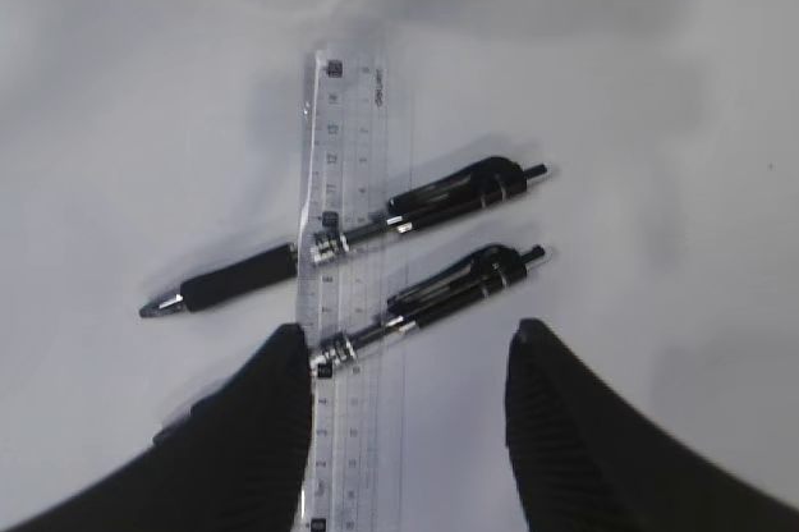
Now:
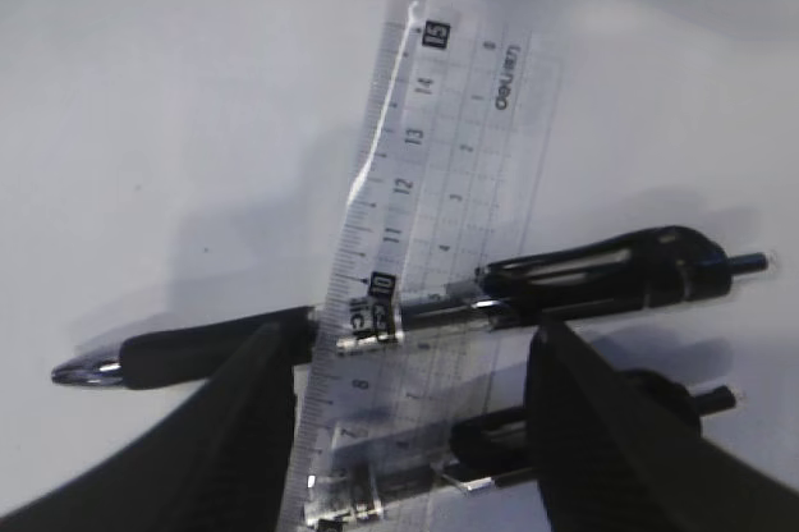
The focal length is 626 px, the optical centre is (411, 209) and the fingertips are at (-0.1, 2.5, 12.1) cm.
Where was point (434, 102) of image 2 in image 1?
[340, 108]
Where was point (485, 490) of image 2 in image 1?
[413, 331]
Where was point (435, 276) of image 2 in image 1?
[360, 209]
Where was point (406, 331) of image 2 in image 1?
[349, 245]
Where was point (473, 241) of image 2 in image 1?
[378, 183]
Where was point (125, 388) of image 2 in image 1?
[187, 312]
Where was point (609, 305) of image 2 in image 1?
[463, 207]
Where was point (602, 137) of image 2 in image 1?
[443, 111]
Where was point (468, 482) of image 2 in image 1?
[403, 327]
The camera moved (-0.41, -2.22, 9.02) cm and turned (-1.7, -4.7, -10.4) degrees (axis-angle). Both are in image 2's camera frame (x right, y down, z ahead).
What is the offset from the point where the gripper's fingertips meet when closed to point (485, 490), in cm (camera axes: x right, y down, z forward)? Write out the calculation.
In image 1: (413, 331)
Lens distortion: small
With the camera's turn undone = (413, 331) rotated by (1.7, 4.7, 10.4) degrees = (444, 315)
Disparity in y = 315 - 490 = -175 px
Pixels from centre = 315 - 209 = 106 px
Depth = (focal length * move down - pixels from centre * move ahead) / disparity = (626 * (-2.22) - 106 * 9.02) / (-175) = (-1389.72 - 956.12) / (-175) = -2345.84 / (-175) = 13.4 cm
Right of the camera = (x - centre x) * depth / focal length = (485 - 411) * 13.4 / 626 = 1.6 cm
Down from the camera = (y - centre y) * depth / focal length = (490 - 209) * 13.4 / 626 = 6.0 cm
Offset = (right, down, depth) - fingertips = (1.6, 6.0, 13.4) - (-0.1, 2.5, 12.1) = (1.7, 3.5, 1.3) cm
Would closing now pinch that exact spot? no
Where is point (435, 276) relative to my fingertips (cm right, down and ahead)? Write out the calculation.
In image 1: (360, 209)
Lens distortion: small
With the camera's turn undone = (360, 209) rotated by (1.7, 4.7, 10.4) degrees = (414, 186)
Disparity in y = 186 - 276 = -90 px
Pixels from centre = 186 - 209 = -23 px
Depth = (focal length * move down - pixels from centre * move ahead) / disparity = (626 * (-2.22) - (-23) * 9.02) / (-90) = (-1389.72 - (-207.46)) / (-90) = -1182.26 / (-90) = 13.1 cm
Right of the camera = (x - centre x) * depth / focal length = (435 - 411) * 13.1 / 626 = 0.5 cm
Down from the camera = (y - centre y) * depth / focal length = (276 - 209) * 13.1 / 626 = 1.4 cm
Offset = (right, down, depth) - fingertips = (0.5, 1.4, 13.1) - (-0.1, 2.5, 12.1) = (0.6, -1.1, 1.0) cm
Would closing now pinch that exact spot? maybe
